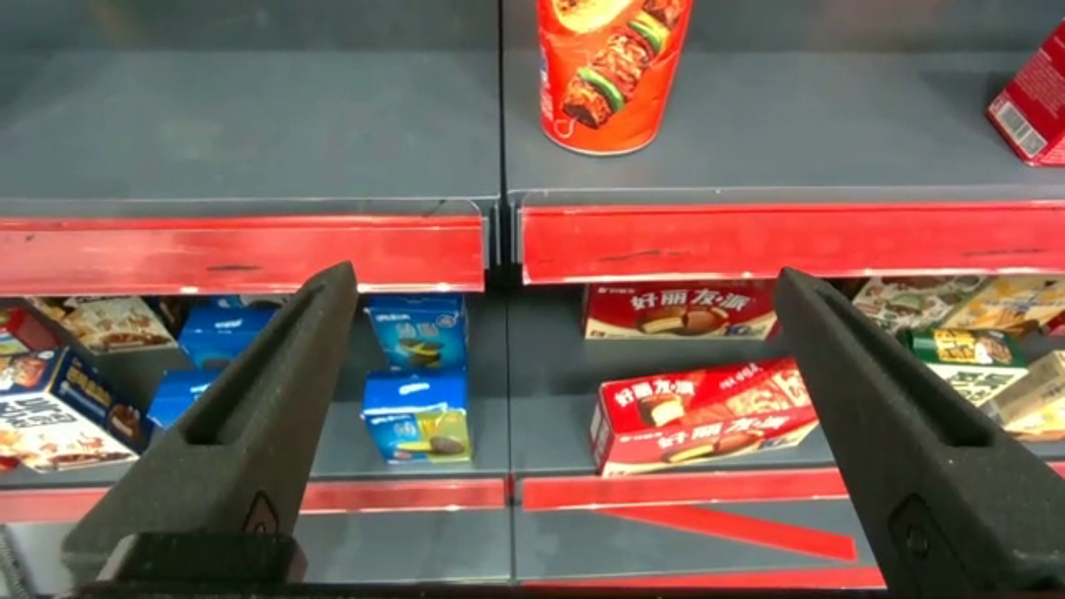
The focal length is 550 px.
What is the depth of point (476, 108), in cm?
32.6
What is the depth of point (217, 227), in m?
0.289
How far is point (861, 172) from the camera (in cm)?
30.7
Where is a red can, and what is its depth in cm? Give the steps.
Location: (611, 40)
Endpoints: (541, 77), (673, 77)
Span in the image = 673 - 541 = 132 px
Real span ≈ 7.1 cm
Distance = focal length × real span / span in the image = 550 × 7.1 / 132 = 29.6 cm
